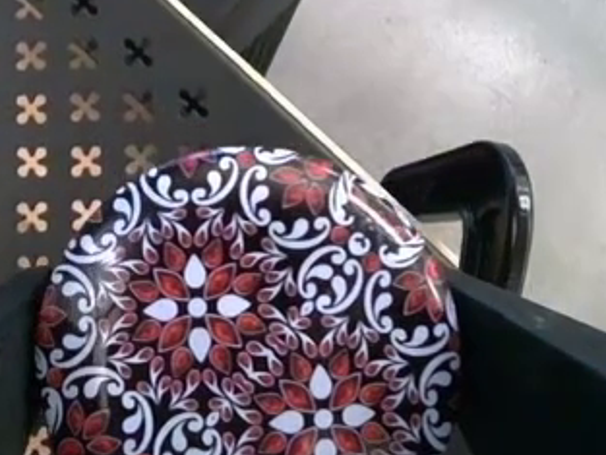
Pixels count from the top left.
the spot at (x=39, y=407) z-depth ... 90 millimetres
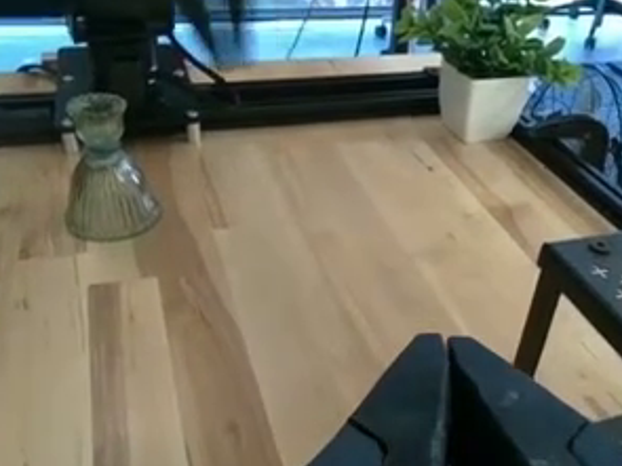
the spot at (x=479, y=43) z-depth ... 620 millimetres
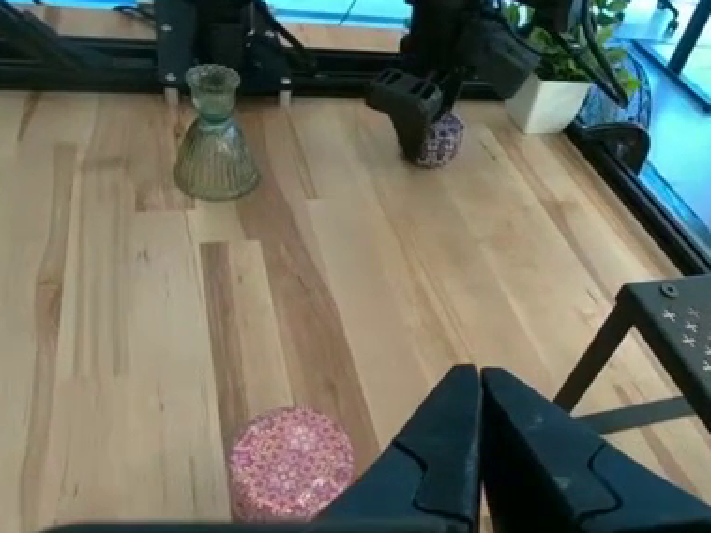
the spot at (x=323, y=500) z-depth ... 297 millimetres
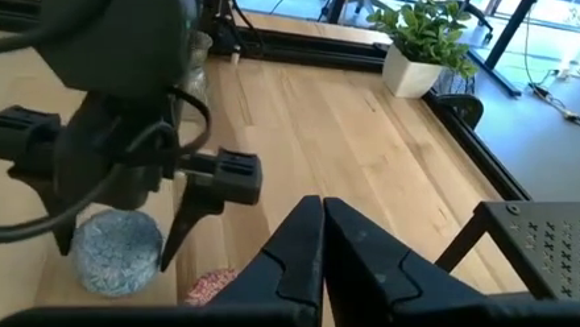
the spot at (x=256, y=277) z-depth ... 66 millimetres
